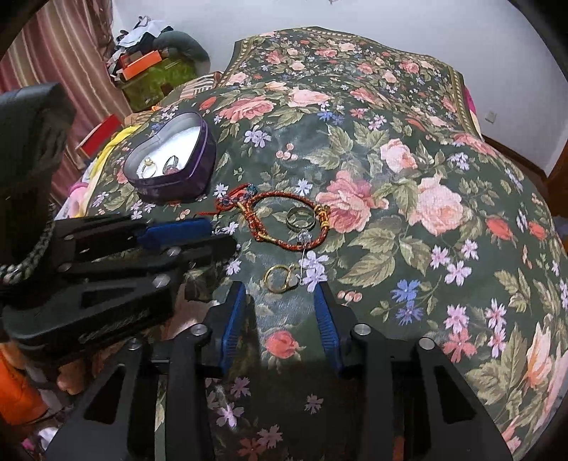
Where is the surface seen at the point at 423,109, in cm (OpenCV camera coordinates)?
(36.2, -31.0, 38.5)

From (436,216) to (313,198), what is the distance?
3.71 inches

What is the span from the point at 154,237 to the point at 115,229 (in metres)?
0.029

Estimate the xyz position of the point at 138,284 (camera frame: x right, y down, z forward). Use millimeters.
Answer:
(-56, 20, 75)

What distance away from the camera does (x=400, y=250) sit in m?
0.114

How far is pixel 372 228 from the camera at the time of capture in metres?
0.135

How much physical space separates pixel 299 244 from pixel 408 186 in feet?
0.301

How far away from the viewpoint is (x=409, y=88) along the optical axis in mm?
405

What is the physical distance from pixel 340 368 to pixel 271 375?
5.3cm

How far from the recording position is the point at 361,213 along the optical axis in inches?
5.76

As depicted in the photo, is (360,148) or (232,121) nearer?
(360,148)

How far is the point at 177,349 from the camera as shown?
62 millimetres

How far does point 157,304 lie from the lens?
0.229 ft

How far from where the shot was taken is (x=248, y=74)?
443 millimetres

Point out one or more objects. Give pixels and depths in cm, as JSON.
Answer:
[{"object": "bedspread", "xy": [408, 184], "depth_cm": 13.7}]

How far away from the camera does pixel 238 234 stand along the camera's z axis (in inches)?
6.25

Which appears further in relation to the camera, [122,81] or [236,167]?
[122,81]

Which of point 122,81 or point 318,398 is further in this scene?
point 122,81
